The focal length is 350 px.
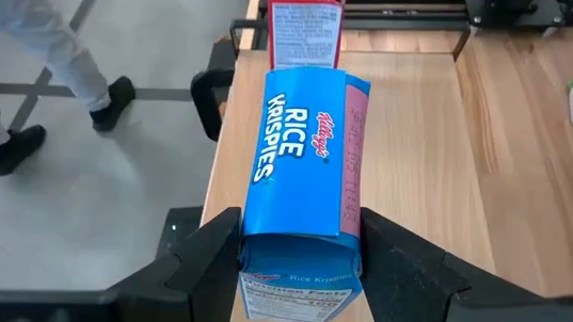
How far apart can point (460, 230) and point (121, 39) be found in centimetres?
207.7

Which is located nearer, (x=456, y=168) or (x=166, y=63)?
(x=456, y=168)

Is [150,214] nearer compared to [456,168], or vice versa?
[456,168]

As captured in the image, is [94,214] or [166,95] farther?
[166,95]

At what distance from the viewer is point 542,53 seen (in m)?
0.510

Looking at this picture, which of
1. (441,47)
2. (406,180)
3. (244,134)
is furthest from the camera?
(441,47)

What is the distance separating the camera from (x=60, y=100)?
166.9 centimetres

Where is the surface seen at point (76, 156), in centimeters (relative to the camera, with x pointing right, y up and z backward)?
(-94.4, 2.2, -149.8)

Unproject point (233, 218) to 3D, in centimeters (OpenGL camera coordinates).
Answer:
(-1.5, -1.6, -9.5)

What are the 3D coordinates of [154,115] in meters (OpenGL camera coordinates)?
(-0.621, 0.213, -1.590)

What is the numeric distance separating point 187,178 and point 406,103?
1239 millimetres

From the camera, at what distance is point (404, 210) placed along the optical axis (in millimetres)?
245

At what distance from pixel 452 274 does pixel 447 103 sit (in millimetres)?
255

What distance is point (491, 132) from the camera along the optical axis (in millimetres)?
448

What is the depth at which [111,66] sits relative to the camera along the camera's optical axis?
177.5 centimetres

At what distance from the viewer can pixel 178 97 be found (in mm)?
1640

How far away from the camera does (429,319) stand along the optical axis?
0.066 m

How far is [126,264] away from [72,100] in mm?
936

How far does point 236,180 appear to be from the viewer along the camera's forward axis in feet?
0.856

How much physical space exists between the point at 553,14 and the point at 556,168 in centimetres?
24.8

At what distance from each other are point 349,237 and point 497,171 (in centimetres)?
40.4

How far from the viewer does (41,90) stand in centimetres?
171.5

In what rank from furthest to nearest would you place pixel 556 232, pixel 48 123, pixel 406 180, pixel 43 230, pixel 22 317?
pixel 48 123
pixel 43 230
pixel 556 232
pixel 406 180
pixel 22 317
